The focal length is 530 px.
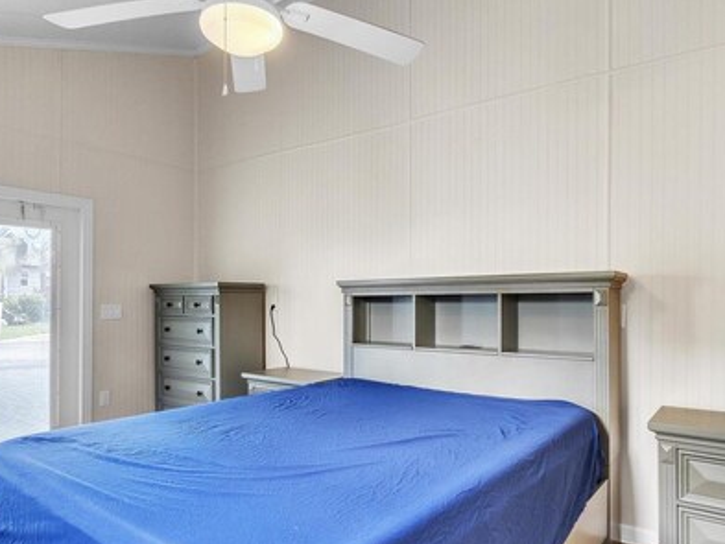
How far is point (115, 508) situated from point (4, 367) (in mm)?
3095

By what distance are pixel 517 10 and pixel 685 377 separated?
2211 millimetres

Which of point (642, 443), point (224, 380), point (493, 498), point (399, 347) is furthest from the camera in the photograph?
point (224, 380)

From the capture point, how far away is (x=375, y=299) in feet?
11.8

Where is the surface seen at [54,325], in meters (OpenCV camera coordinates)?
(-2.36, 0.42, 3.99)

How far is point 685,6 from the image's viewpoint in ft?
8.71

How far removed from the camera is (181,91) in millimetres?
4929

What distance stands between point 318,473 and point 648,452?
1942 mm

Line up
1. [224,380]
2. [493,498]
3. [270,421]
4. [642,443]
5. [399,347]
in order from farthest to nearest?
[224,380], [399,347], [642,443], [270,421], [493,498]

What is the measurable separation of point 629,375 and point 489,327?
30.5 inches

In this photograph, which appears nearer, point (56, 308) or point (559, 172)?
point (559, 172)

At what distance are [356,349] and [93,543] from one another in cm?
231

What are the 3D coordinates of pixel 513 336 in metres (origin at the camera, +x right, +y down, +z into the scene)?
(0.84, 0.37, 2.94)

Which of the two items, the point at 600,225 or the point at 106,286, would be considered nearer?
the point at 600,225

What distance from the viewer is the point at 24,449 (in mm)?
1770

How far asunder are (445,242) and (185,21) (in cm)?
266

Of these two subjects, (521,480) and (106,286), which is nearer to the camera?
(521,480)

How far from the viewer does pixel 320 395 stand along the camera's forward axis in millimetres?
2792

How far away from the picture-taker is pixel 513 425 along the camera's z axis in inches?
83.0

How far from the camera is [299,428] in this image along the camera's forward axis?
82.9 inches

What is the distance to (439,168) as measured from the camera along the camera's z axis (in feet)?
11.2

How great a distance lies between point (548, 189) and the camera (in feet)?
9.85

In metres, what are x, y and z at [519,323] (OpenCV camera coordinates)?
(0.89, 0.30, 3.02)
